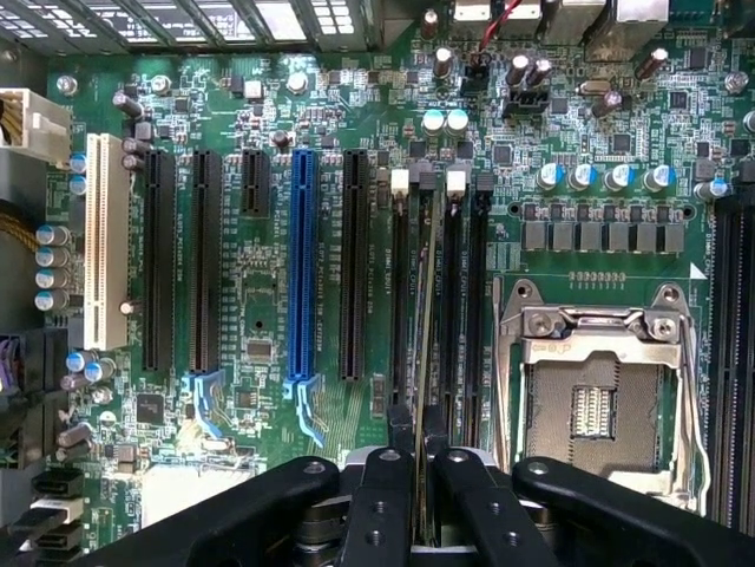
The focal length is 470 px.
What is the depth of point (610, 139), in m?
0.181
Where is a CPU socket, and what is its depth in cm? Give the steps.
Position in the image: (596, 391)
Opposite edges: (498, 391), (696, 397)
Size in pixels = sqrt((696 - 498)**2 + (397 - 391)**2) = 198 px
True size ~ 7.4 cm
Depth = focal length * true size / size in pixels = 470 * 7.4 / 198 = 17.6 cm
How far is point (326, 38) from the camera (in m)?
0.179
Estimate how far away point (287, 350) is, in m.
0.192
